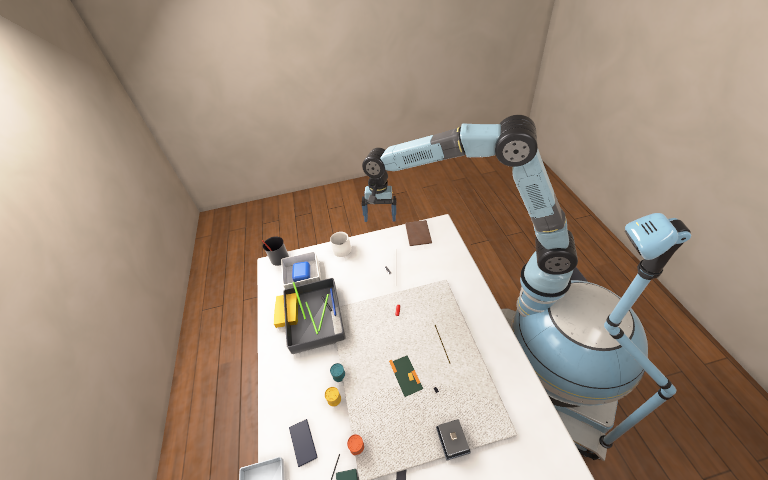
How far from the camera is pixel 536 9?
107.78 inches

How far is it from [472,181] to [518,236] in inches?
28.51

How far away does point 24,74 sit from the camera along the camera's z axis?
1618 millimetres

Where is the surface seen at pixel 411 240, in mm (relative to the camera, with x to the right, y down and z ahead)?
(132, 2, 1769)

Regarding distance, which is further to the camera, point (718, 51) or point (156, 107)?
point (156, 107)

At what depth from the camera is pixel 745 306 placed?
1887 millimetres

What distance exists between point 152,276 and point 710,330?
330.5cm

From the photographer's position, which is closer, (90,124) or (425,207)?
(90,124)

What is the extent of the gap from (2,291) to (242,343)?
4.048 ft

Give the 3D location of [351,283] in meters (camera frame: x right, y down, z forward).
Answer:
(-0.144, 0.193, 1.634)

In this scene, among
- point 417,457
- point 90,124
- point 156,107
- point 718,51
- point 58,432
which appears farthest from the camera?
point 156,107

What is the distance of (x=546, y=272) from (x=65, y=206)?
2.09m

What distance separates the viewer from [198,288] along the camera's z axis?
2675mm

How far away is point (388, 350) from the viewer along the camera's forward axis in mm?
1390

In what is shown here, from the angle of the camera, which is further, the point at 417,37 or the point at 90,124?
the point at 417,37

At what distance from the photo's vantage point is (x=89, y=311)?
5.475 ft

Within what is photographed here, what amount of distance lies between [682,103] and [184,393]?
3.20 metres

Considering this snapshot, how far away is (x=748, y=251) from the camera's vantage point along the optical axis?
1811 millimetres

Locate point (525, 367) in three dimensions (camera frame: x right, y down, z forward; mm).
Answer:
(504, 454, 1312)

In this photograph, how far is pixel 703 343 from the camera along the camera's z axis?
208.1 cm

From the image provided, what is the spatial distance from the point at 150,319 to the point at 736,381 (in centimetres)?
321.3

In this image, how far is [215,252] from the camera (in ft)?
9.55

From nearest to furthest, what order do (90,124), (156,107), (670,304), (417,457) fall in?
(417,457)
(90,124)
(670,304)
(156,107)
